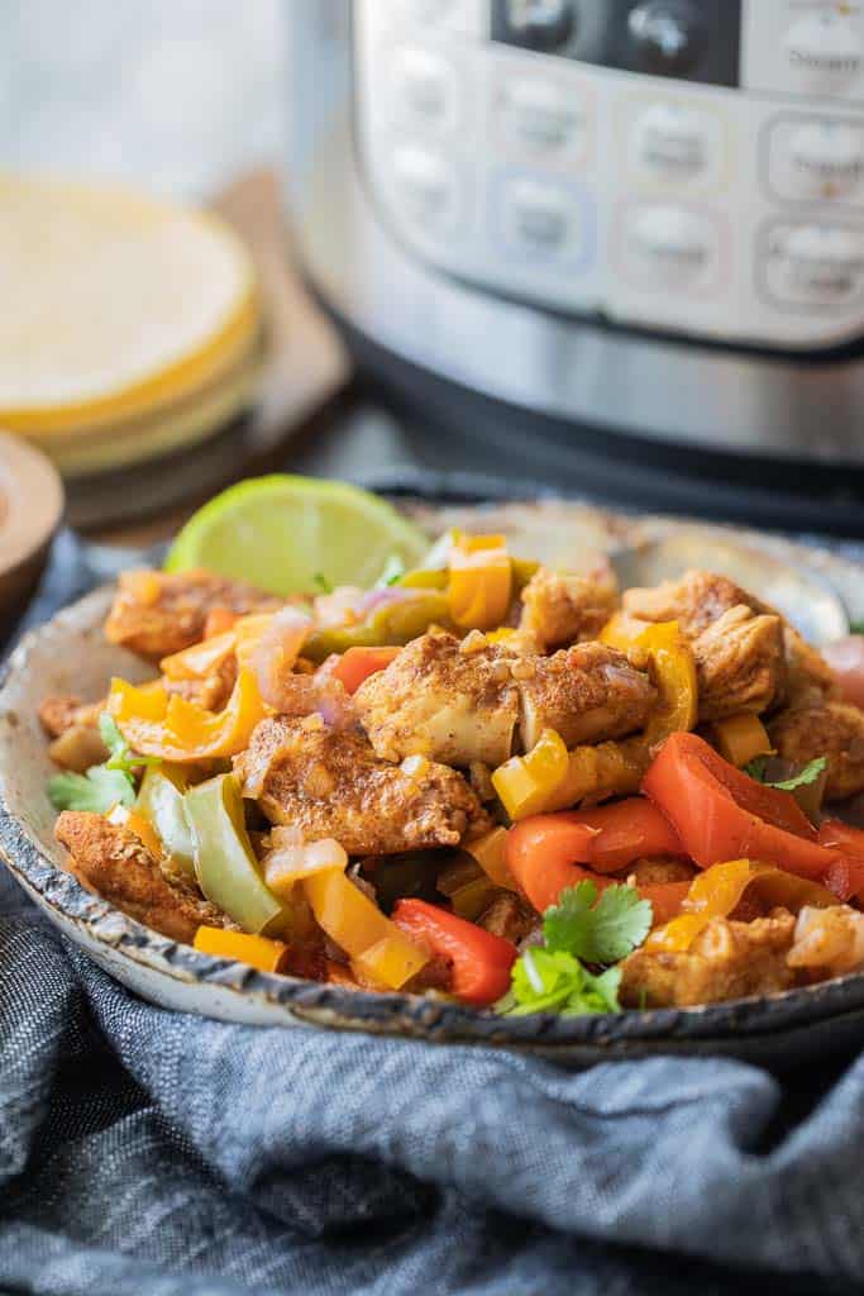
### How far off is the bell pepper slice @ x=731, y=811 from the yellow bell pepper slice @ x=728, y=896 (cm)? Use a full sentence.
The 3D distance between the yellow bell pepper slice @ x=728, y=896 and the bell pepper slice @ x=731, y=811 comes to 1.5 centimetres.

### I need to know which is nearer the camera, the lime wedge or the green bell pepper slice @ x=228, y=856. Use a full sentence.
In the depth comparison of the lime wedge and the green bell pepper slice @ x=228, y=856, the closer one is the green bell pepper slice.

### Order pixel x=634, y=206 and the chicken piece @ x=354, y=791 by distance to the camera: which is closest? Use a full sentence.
Comparing pixel x=634, y=206 and the chicken piece @ x=354, y=791, the smaller distance from the camera belongs to the chicken piece @ x=354, y=791.

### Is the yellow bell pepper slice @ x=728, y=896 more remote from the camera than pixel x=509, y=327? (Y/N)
N.

